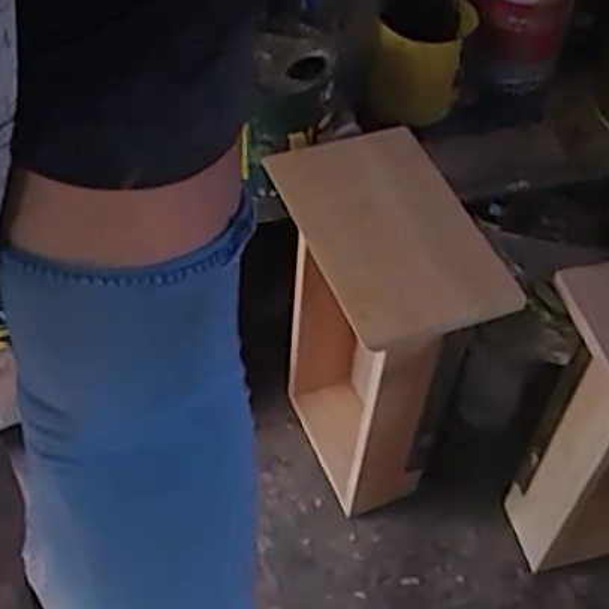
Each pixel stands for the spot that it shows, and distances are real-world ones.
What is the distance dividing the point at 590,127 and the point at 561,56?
0.494ft

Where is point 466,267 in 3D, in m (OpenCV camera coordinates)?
(0.194, -0.044, 1.045)

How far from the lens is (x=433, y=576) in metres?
1.36

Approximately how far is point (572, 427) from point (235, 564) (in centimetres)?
85.1

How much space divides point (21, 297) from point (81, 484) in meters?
0.08

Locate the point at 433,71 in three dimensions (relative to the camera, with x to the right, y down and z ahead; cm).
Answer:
(20.1, -36.1, 137.9)

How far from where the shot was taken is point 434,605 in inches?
52.30

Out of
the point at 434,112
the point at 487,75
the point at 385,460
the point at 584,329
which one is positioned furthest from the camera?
the point at 487,75

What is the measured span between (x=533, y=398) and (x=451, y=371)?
189 mm

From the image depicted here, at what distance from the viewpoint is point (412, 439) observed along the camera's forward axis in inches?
49.83

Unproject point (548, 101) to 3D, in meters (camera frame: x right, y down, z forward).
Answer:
(0.445, -0.368, 1.608)

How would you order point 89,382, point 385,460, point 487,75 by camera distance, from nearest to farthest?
point 89,382, point 385,460, point 487,75

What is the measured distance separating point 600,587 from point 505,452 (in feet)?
0.88

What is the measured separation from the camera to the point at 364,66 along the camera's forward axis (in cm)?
138.7

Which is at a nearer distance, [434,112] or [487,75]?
[434,112]

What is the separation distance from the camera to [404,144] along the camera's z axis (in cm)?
114.4

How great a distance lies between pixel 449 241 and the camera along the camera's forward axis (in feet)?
3.51

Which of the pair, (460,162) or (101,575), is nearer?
(101,575)

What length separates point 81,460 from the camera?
331 millimetres

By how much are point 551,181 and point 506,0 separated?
341mm

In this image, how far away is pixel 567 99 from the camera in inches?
61.92

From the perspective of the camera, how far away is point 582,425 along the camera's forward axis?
3.524 feet

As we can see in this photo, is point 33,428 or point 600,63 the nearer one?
point 33,428
